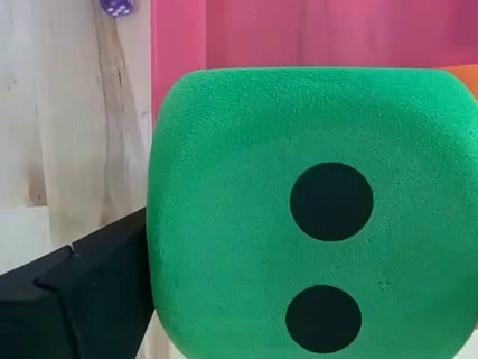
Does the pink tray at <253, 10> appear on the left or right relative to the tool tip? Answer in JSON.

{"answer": "left"}

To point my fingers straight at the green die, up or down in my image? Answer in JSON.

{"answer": "up"}

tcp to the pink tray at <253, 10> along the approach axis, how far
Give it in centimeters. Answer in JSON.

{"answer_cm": 11.7}

